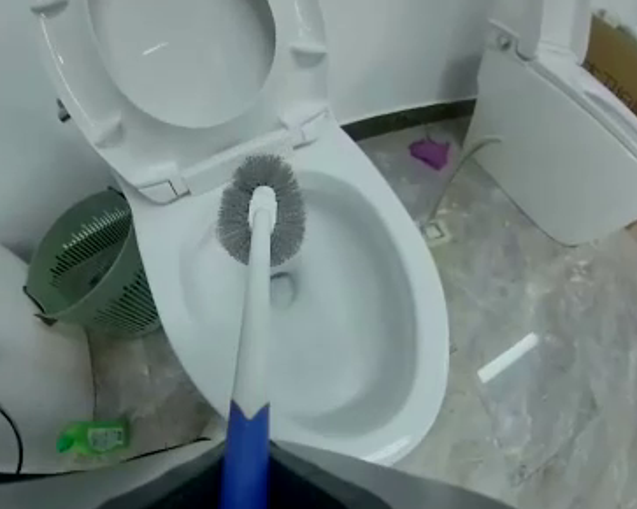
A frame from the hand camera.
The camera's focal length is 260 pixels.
Seen from the camera, which is farther off, the white ceramic toilet bowl at (430, 336) or the blue-and-white toilet brush at (250, 336)?
white ceramic toilet bowl
How far is the white ceramic toilet bowl at (430, 336) away from the blue-and-white toilet brush at (250, 336) in mm? Leave out the unit.
240
What's the distance to the point at (350, 279) from the camera position in mm? Leave out the unit.
475
Estimate, in the real 3D scene, the distance from the point at (300, 102) to the point at (423, 139). (Unit: mm) Leave out the unit.
877
Is the point at (422, 367) set back farther from the camera than the point at (339, 346)? Yes or no?
no
distance from camera to the point at (302, 176) in mm? Leave out the unit.
432
the camera and the point at (423, 139) more than 600 millimetres apart? Yes or no?
yes
